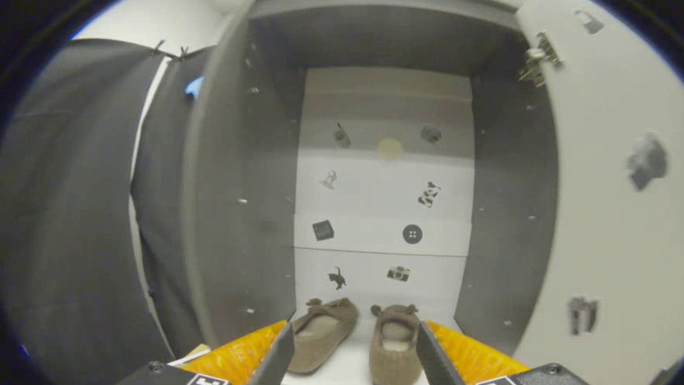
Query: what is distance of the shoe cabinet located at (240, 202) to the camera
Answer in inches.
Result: 11.2
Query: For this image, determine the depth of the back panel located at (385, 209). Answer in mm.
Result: 473
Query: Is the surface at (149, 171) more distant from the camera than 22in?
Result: Yes.
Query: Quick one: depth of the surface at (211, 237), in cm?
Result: 22.6
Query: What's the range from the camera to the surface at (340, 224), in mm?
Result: 480
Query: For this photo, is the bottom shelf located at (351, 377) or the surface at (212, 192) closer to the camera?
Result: surface at (212, 192)
